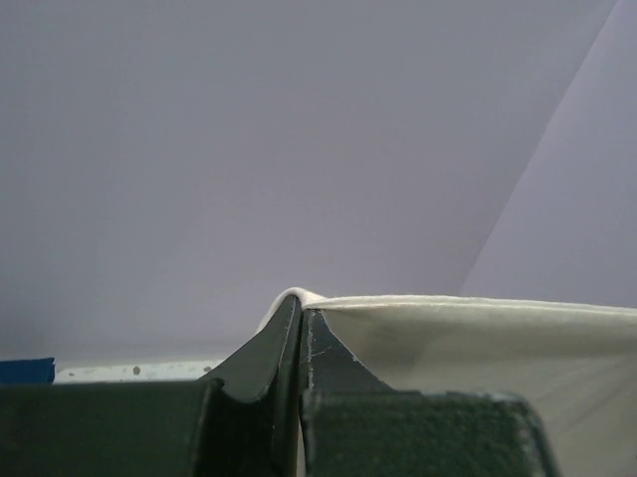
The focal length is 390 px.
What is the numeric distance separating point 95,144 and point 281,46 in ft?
0.970

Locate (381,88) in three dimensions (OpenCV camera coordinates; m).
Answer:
(0.096, -0.258, 0.653)

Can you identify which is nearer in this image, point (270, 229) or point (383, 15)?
point (383, 15)

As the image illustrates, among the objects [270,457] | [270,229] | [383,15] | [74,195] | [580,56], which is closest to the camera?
[270,457]

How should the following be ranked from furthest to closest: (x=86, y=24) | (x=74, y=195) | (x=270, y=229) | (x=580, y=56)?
(x=580, y=56) > (x=270, y=229) > (x=74, y=195) > (x=86, y=24)

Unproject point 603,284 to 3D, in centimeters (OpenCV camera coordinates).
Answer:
(54.6, 8.4, 75.2)

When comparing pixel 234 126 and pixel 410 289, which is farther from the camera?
pixel 410 289

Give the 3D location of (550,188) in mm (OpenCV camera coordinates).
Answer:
(504, -119, 858)

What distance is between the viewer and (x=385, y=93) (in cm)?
66.0

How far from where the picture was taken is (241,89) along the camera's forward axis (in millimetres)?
567

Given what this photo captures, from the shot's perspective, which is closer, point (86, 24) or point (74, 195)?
point (86, 24)

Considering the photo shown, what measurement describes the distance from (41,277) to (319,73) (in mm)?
536

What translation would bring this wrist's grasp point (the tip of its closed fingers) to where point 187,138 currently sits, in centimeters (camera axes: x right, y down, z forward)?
(-19.6, -17.8, 42.5)

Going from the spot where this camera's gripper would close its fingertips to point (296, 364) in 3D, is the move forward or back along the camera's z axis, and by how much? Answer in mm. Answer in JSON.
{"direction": "back", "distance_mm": 60}

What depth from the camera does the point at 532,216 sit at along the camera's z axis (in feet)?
2.918

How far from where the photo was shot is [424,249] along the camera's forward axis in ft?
2.960

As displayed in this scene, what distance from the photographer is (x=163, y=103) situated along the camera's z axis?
53.7 centimetres

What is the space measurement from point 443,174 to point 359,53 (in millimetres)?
318

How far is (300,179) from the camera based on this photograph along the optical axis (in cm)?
68.0

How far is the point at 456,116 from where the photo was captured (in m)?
0.742

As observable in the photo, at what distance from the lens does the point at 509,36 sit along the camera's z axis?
2.282ft

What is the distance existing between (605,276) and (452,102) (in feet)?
1.486

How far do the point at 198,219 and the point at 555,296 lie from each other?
749 millimetres

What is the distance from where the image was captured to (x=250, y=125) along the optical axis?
0.599m

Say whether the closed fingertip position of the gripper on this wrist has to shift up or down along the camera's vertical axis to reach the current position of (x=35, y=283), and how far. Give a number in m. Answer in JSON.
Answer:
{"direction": "down", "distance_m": 0.041}

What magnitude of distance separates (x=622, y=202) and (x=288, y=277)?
0.665 meters

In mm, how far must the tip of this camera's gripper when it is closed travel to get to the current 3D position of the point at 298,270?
639
